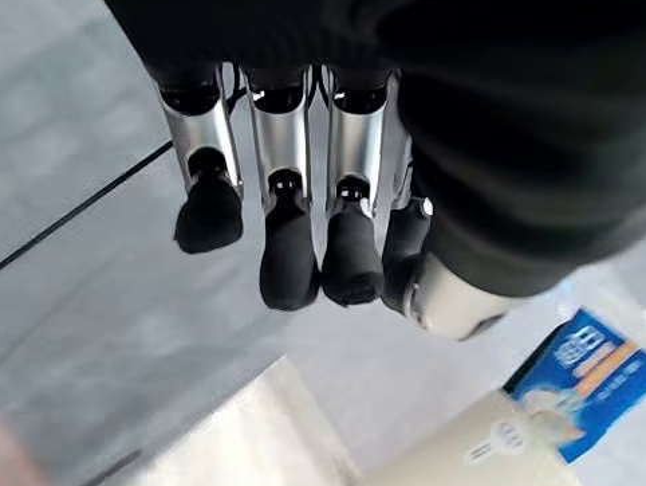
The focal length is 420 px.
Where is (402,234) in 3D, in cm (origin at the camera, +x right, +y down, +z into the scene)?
(2.5, -0.3, 13.3)

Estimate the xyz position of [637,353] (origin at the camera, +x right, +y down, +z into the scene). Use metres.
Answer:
(0.184, 0.065, 0.244)

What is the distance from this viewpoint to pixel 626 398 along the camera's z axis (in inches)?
9.46

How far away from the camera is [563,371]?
26.7cm

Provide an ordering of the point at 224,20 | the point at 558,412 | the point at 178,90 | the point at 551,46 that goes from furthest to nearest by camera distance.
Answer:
the point at 558,412 > the point at 178,90 > the point at 224,20 > the point at 551,46

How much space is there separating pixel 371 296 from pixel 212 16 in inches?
3.14

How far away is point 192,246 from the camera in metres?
0.123

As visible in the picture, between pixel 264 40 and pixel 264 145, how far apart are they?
70mm

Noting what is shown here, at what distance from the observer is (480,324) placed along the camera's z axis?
0.102 m

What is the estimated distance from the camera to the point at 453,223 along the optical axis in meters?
0.075

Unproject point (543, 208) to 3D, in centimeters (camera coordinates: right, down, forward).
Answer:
(3.3, -0.5, 6.2)

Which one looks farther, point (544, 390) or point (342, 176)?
point (544, 390)

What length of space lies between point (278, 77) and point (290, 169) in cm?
3.2

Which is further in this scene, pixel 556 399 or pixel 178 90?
pixel 556 399

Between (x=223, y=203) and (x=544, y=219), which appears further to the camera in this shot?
(x=223, y=203)

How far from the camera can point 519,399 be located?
272mm

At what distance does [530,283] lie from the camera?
3.20 inches

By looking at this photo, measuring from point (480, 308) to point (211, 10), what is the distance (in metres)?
0.079

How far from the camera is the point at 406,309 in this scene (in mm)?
119

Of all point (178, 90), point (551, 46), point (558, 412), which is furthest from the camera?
point (558, 412)

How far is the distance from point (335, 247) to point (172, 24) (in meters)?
0.075

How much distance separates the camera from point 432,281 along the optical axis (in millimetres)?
98

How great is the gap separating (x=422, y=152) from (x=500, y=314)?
0.156 ft
